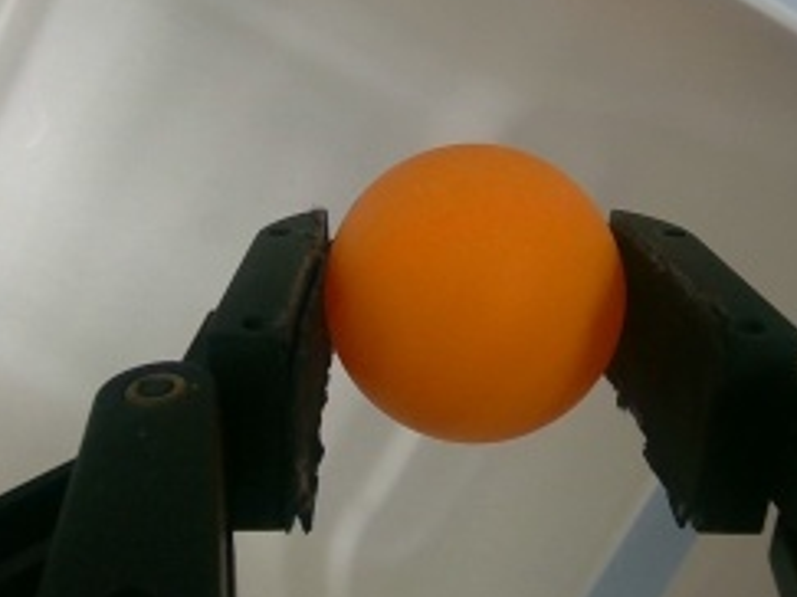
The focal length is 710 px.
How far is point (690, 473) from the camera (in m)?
0.069
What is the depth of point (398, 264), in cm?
7.9
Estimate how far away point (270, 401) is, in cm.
7.0
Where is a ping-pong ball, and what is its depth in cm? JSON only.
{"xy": [477, 270], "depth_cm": 7.7}
